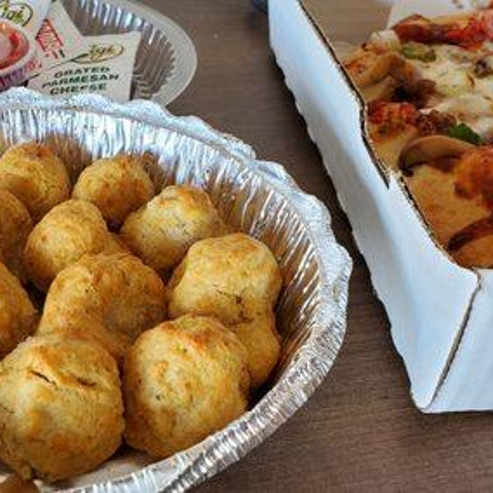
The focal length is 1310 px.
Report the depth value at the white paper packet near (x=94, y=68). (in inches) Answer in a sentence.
That's 21.5 inches.

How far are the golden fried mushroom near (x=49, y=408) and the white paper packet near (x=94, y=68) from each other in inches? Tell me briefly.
About 8.7 inches apart.

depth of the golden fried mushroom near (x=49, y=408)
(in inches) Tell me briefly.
14.2 inches from the camera.

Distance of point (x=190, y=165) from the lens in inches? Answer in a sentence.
Point (x=190, y=165) sits about 18.2 inches away.

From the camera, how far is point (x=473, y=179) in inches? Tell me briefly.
Depth: 17.7 inches.

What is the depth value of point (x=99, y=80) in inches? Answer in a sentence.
That's 21.2 inches.

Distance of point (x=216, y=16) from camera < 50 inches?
yes

